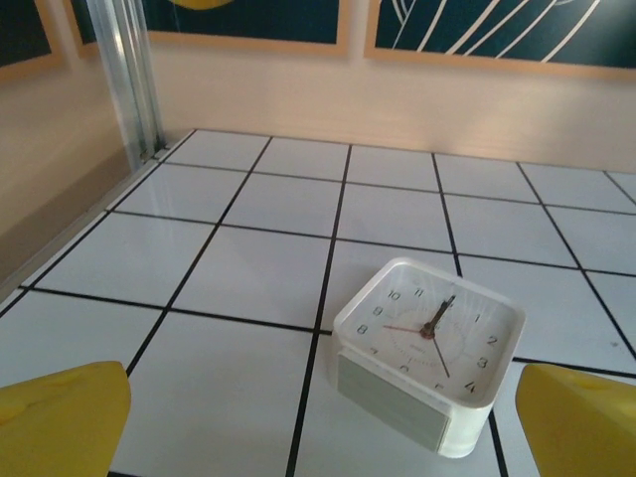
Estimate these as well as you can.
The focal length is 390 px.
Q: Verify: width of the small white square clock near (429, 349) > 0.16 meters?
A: no
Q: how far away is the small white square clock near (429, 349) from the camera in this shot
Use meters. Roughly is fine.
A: 0.20
